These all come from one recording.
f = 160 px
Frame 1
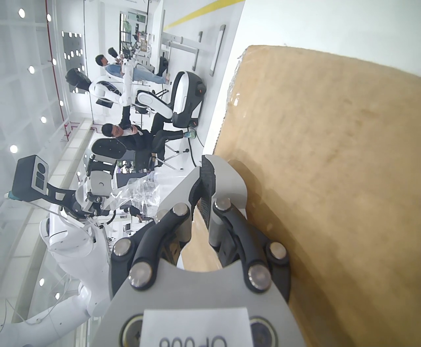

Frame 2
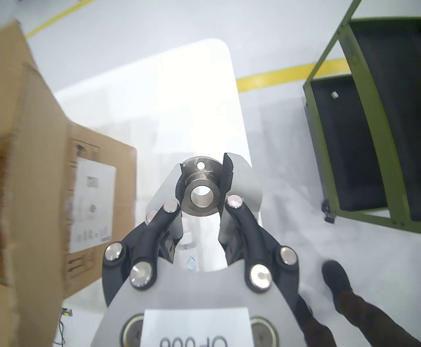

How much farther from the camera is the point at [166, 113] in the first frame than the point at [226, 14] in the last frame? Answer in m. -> 0.92 metres
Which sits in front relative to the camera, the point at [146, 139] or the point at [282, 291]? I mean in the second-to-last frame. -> the point at [282, 291]
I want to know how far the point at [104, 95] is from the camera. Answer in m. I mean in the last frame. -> 0.39 metres
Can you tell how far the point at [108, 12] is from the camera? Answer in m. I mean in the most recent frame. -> 1.40 metres
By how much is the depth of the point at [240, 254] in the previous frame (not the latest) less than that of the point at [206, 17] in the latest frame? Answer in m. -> 1.09 metres
